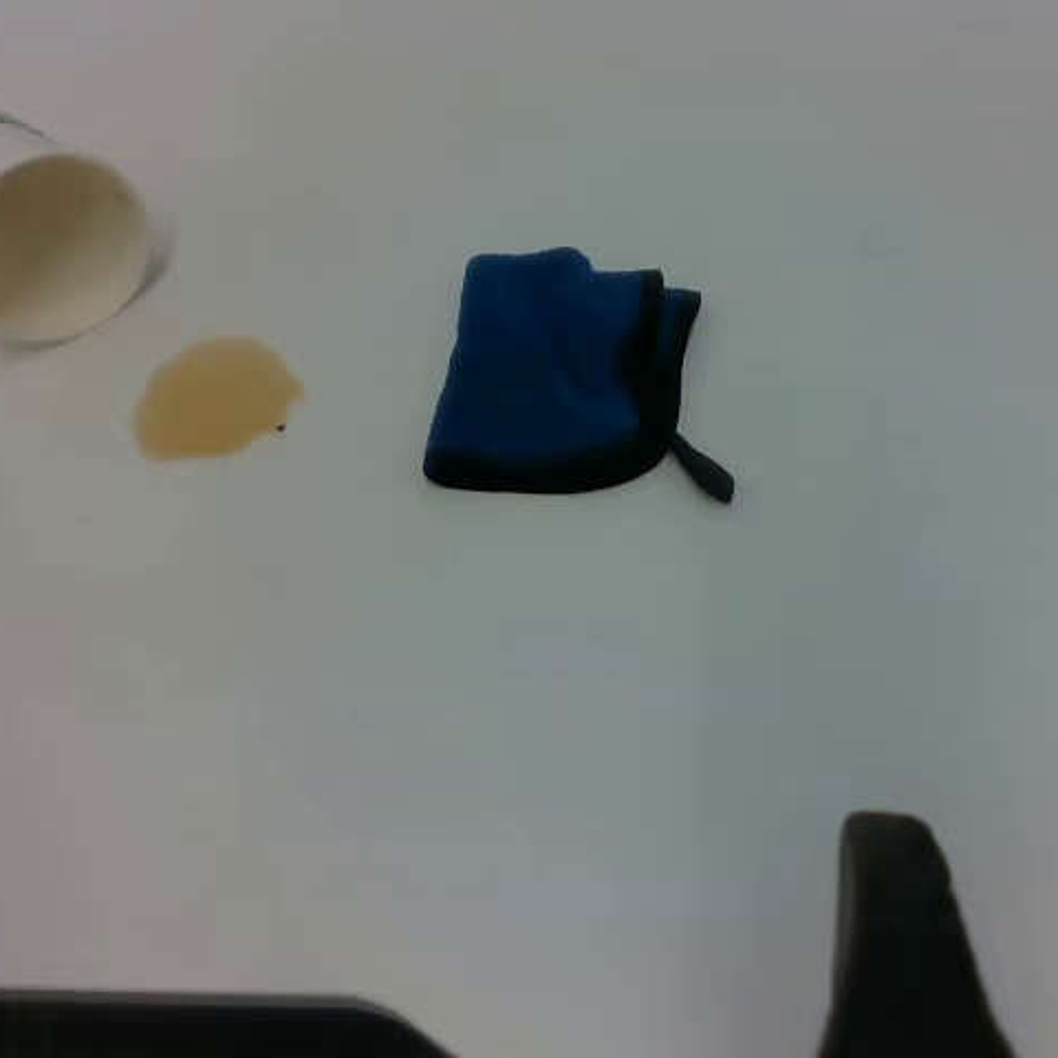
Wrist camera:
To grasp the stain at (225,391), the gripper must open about 71 mm.
